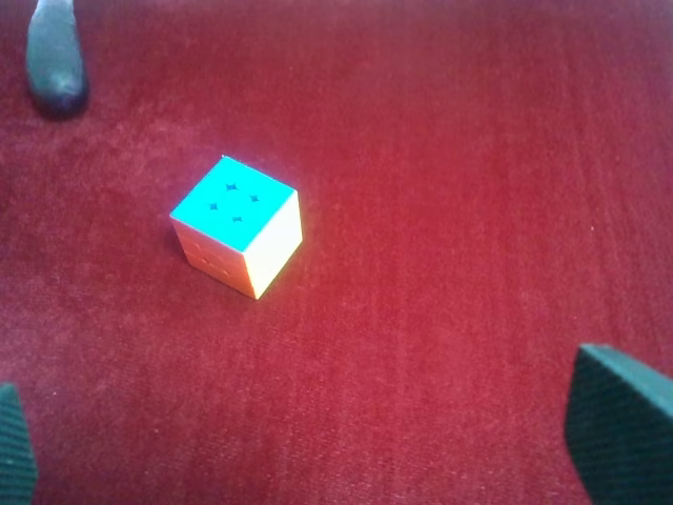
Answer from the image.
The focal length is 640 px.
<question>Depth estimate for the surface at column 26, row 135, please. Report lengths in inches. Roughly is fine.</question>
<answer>20 inches</answer>
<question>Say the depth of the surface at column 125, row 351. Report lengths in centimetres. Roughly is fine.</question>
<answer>40 centimetres</answer>
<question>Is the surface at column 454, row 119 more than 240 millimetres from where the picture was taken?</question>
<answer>Yes</answer>
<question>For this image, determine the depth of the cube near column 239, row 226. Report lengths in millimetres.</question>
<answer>379 millimetres</answer>
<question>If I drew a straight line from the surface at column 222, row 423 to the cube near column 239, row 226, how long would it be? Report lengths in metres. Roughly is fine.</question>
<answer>0.11 metres</answer>
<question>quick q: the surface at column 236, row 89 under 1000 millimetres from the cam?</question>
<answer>Yes</answer>
